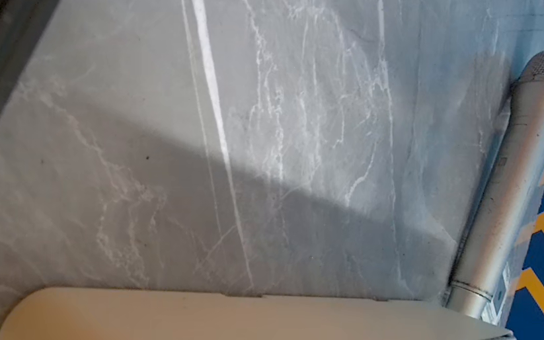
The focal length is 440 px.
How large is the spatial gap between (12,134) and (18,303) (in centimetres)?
4.3

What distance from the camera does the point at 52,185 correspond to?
11.3 centimetres

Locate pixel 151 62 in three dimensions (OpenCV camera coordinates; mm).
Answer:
(-39, -32, 136)

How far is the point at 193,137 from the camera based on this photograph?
156 millimetres

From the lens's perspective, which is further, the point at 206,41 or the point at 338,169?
the point at 338,169

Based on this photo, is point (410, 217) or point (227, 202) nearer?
point (227, 202)

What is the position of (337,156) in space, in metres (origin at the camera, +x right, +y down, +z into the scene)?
(0.030, -0.006, 0.243)

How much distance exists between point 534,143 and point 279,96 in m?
0.334

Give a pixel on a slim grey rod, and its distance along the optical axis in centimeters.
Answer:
(514, 185), 44.6 centimeters

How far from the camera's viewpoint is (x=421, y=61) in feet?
1.014

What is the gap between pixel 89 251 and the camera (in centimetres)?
12.6

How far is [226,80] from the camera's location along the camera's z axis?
0.166 meters

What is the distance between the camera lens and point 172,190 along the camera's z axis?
152mm

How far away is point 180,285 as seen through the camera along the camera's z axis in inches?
6.36

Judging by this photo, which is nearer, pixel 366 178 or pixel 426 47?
pixel 366 178

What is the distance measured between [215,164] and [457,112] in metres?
0.262

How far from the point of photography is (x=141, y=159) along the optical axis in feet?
0.452
